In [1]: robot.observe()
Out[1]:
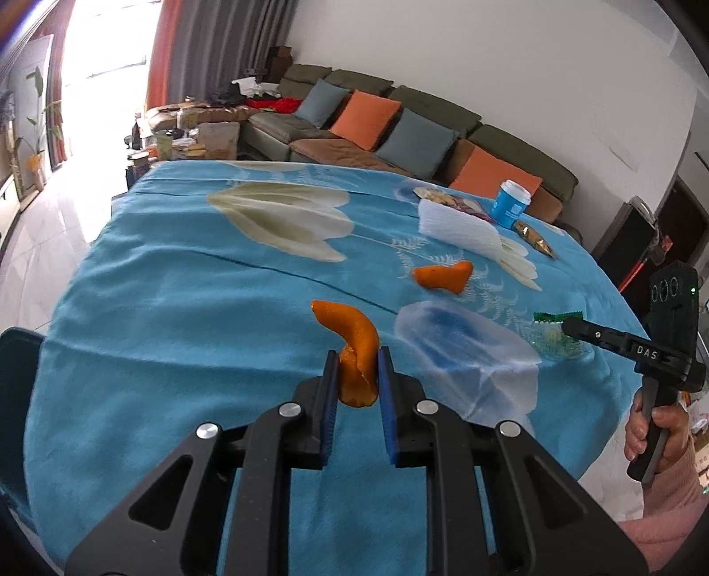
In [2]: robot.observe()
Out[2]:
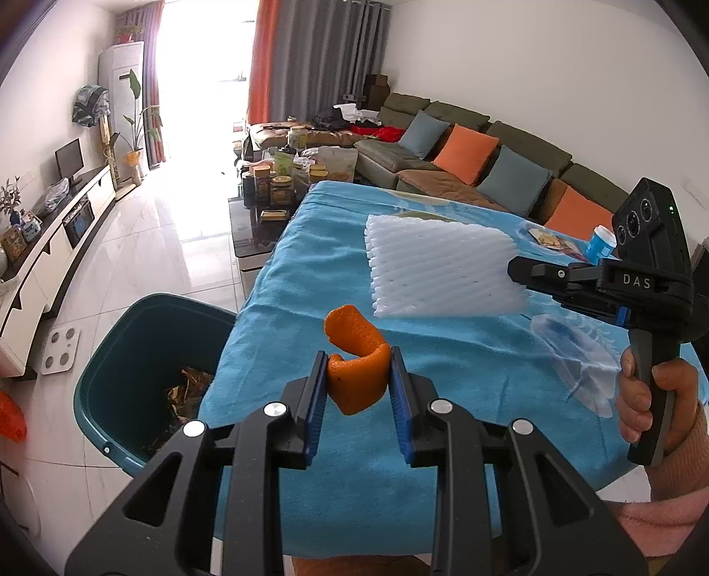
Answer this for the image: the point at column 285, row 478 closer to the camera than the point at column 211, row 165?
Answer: yes
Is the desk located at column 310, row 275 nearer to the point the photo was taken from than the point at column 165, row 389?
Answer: yes
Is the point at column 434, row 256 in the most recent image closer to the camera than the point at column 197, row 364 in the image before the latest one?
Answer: no
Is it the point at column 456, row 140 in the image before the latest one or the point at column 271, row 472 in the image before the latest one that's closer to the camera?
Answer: the point at column 271, row 472 in the image before the latest one
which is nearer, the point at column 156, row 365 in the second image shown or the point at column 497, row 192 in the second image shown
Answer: the point at column 156, row 365 in the second image shown
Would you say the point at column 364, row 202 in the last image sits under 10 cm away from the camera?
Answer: no
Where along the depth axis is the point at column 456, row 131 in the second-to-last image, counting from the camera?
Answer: 123 cm
